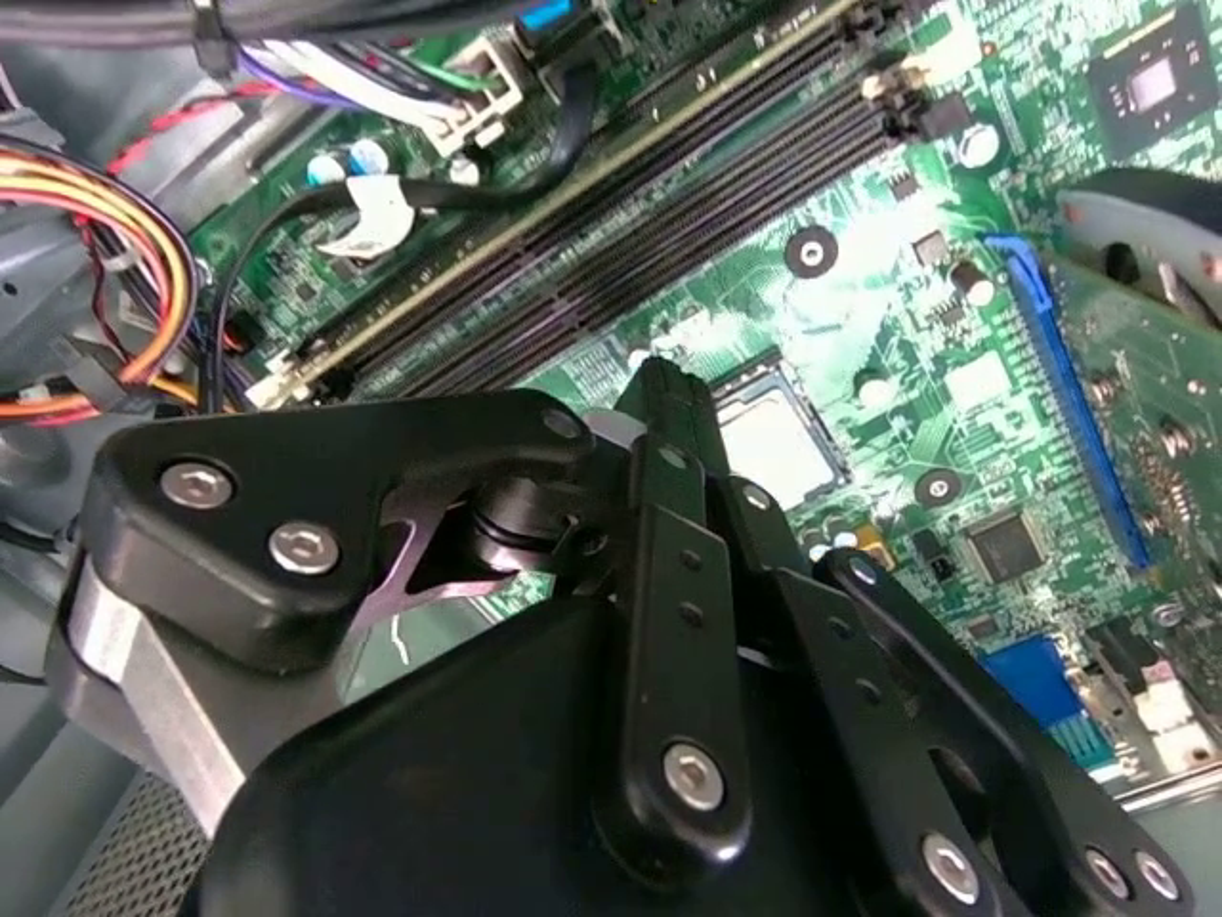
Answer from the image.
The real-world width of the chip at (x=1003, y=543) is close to 15mm.
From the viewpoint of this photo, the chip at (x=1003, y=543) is 207mm away.
